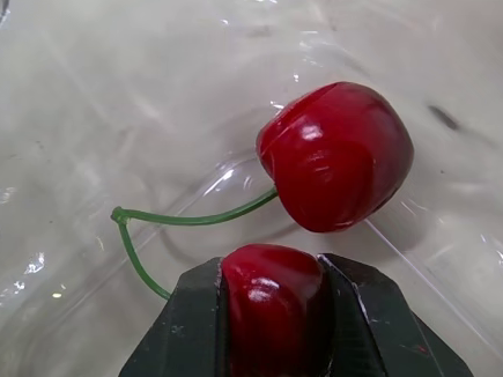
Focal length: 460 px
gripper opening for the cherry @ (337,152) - 0.03 m
